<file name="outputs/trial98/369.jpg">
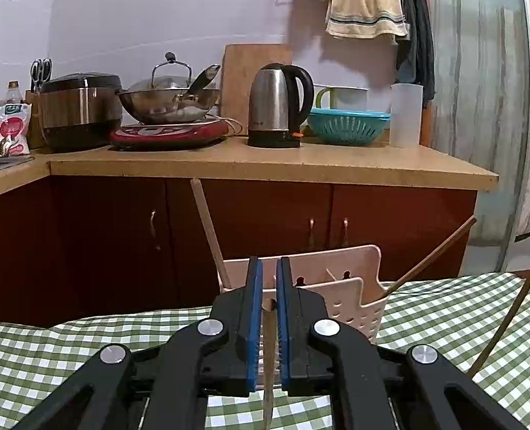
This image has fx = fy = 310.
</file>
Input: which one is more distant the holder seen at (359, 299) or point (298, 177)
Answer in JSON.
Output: {"value": "point (298, 177)"}
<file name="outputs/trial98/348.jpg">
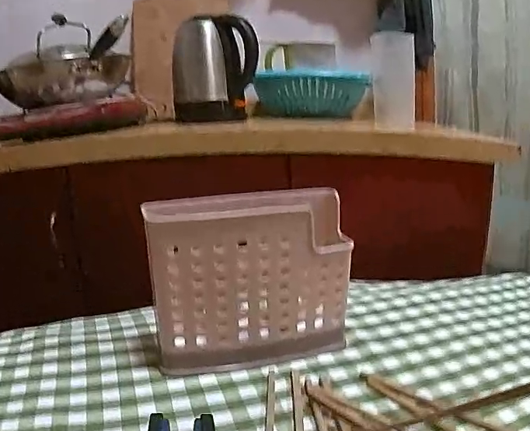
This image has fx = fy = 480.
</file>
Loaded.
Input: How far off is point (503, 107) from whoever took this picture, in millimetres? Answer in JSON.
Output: {"value_mm": 1562}
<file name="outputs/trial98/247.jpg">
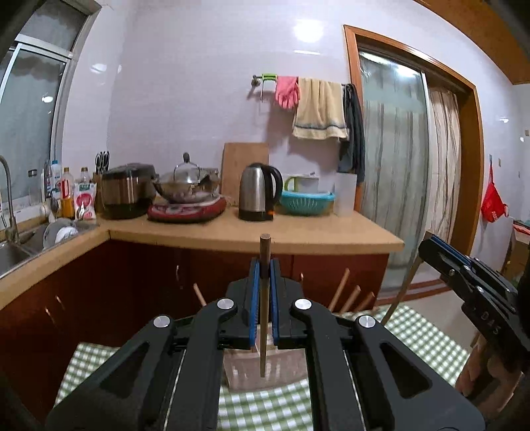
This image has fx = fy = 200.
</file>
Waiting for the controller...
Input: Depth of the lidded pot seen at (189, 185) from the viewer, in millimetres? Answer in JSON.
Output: {"value_mm": 765}
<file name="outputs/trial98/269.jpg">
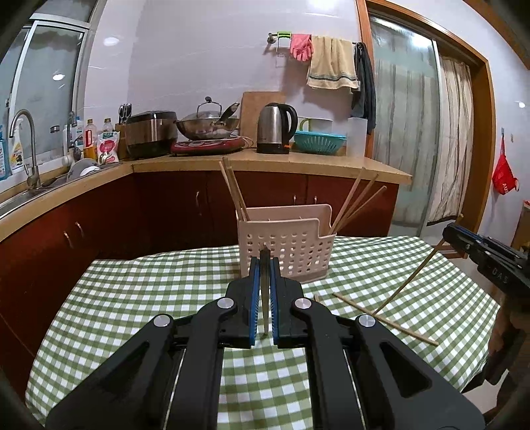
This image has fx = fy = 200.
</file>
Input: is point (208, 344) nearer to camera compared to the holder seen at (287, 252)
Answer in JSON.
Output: {"value": true}
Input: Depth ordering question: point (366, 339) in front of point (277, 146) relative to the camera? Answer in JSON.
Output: {"value": true}
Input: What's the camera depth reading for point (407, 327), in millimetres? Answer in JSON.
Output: {"value_mm": 255}
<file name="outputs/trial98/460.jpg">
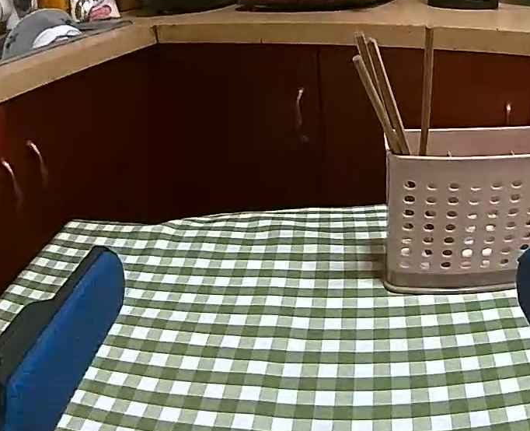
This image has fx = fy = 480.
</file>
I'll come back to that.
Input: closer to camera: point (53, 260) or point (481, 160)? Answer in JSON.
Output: {"value": "point (481, 160)"}
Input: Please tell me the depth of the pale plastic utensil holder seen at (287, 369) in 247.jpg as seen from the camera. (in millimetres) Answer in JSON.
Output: {"value_mm": 288}
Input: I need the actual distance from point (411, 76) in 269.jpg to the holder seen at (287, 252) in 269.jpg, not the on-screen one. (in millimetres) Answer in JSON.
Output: {"value_mm": 1805}
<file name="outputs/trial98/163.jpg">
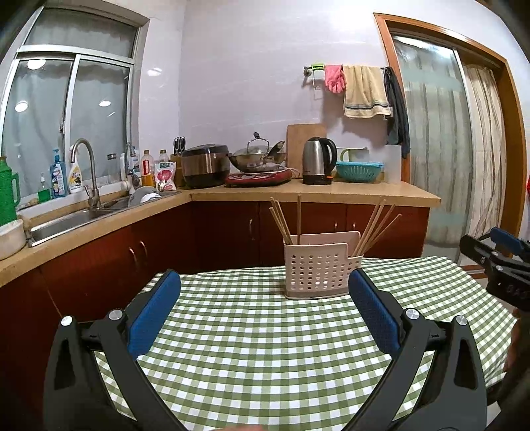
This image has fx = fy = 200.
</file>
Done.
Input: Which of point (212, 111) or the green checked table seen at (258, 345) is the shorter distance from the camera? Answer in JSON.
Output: {"value": "green checked table seen at (258, 345)"}
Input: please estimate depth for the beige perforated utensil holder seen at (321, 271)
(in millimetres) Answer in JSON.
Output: {"value_mm": 428}
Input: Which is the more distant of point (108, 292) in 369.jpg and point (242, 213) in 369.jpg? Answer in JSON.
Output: {"value": "point (108, 292) in 369.jpg"}
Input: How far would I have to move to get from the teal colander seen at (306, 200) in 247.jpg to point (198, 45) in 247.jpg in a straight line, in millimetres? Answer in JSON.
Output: {"value_mm": 1220}
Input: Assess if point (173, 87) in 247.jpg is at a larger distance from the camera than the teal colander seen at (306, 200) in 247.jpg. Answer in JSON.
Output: {"value": true}
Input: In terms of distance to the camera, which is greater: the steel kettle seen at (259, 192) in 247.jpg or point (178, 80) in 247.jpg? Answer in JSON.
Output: {"value": "point (178, 80) in 247.jpg"}
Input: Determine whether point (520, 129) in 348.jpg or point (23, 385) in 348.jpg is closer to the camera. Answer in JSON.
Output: {"value": "point (23, 385) in 348.jpg"}
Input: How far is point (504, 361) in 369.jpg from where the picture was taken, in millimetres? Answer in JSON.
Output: {"value_mm": 303}
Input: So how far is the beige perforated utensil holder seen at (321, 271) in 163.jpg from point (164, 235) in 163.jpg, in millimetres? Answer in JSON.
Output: {"value_mm": 676}
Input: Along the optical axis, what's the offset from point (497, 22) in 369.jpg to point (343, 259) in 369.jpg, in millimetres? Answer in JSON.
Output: {"value_mm": -731}
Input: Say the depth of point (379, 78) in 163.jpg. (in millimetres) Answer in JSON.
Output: {"value_mm": 893}
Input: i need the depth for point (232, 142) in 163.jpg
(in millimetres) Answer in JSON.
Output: {"value_mm": 1416}
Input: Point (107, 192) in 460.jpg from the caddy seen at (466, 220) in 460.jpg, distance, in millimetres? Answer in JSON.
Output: {"value_mm": 689}
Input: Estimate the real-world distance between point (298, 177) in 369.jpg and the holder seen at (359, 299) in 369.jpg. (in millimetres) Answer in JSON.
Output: {"value_mm": 361}
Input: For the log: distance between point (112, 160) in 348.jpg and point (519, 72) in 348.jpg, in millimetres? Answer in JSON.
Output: {"value_mm": 1493}
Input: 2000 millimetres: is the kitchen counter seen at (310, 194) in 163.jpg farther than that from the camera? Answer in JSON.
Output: {"value": false}
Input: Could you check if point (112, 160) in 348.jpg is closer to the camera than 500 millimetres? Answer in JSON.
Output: {"value": false}
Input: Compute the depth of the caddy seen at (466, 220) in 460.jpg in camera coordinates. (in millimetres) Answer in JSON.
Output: {"value_mm": 390}
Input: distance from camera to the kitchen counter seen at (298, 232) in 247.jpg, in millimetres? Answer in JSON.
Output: {"value_mm": 704}
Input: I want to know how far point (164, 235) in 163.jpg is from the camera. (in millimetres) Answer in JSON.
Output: {"value_mm": 809}
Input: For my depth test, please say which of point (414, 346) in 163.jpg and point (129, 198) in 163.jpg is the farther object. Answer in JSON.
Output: {"value": "point (129, 198) in 163.jpg"}
